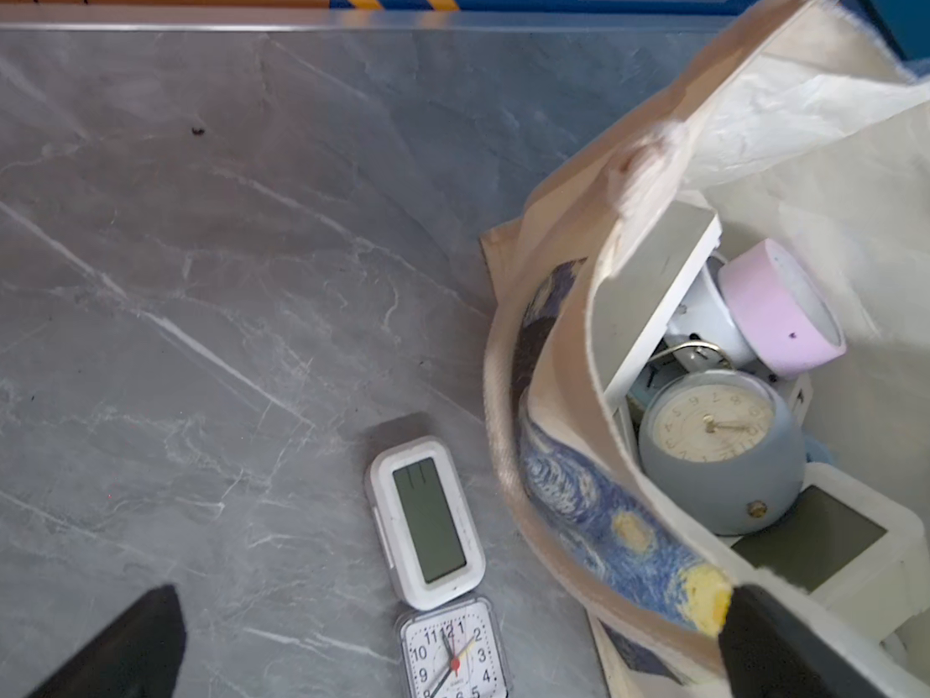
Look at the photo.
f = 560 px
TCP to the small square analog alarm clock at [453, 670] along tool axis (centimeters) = 14
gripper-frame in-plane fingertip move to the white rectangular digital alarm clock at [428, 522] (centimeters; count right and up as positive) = (-2, -18)
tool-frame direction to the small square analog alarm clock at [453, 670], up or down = down
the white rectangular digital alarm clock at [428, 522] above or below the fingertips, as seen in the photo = above
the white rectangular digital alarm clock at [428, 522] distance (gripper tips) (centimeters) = 26
